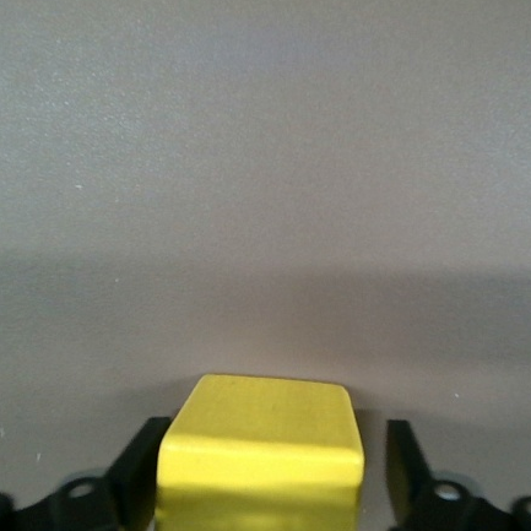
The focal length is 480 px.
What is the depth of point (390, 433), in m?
0.143
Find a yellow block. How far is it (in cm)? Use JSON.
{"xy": [260, 469], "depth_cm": 11.5}
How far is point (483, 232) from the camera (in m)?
0.153
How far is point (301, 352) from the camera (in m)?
0.157
